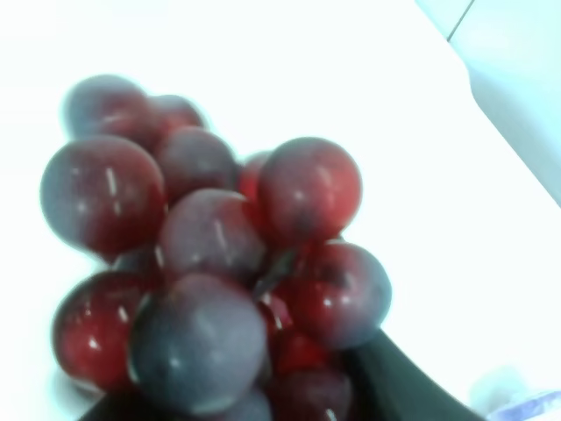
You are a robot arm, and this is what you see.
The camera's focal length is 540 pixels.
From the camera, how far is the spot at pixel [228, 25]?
42.6cm from the camera.
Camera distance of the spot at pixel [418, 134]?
It's about 41.6cm away.
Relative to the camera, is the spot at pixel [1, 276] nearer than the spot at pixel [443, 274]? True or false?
true
